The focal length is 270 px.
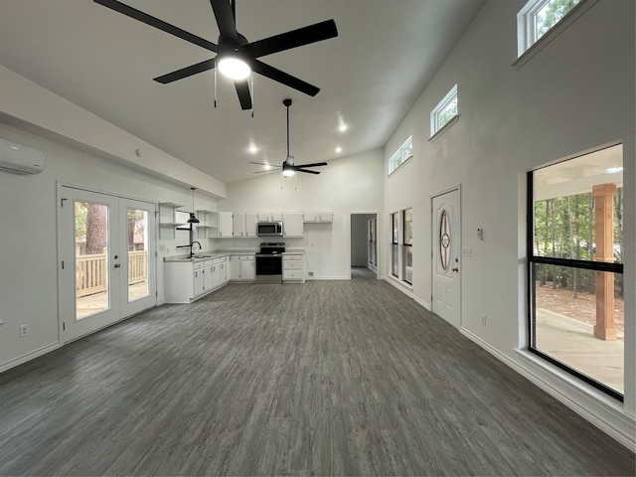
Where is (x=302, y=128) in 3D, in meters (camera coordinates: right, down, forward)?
(-0.30, -2.12, 5.20)

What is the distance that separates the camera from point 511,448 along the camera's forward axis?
1.66m

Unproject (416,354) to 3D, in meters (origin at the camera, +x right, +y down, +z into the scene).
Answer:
(1.10, 1.29, 3.00)

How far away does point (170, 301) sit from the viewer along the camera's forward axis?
17.9 feet

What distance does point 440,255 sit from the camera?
4328 millimetres

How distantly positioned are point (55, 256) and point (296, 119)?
3.92m

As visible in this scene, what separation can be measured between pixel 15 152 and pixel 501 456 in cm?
475

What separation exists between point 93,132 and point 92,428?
11.0ft

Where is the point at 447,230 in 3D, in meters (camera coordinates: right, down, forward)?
(1.97, -0.13, 4.07)

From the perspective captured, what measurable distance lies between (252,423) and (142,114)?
3.95 meters

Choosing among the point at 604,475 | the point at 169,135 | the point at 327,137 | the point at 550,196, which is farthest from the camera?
the point at 327,137

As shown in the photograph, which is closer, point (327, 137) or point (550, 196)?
point (550, 196)

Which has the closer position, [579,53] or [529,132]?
[579,53]

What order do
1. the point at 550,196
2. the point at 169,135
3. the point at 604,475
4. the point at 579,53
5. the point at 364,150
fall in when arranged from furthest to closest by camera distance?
the point at 364,150, the point at 169,135, the point at 550,196, the point at 579,53, the point at 604,475

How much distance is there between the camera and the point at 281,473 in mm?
1495

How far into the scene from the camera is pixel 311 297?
233 inches

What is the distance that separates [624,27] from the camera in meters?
1.66

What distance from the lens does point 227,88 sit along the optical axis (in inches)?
131

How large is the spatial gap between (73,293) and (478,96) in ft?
18.5

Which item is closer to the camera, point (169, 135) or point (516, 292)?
point (516, 292)

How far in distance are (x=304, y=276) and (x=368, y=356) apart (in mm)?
5308

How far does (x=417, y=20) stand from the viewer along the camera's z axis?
3045 millimetres

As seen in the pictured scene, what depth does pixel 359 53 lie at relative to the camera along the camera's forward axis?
335 centimetres
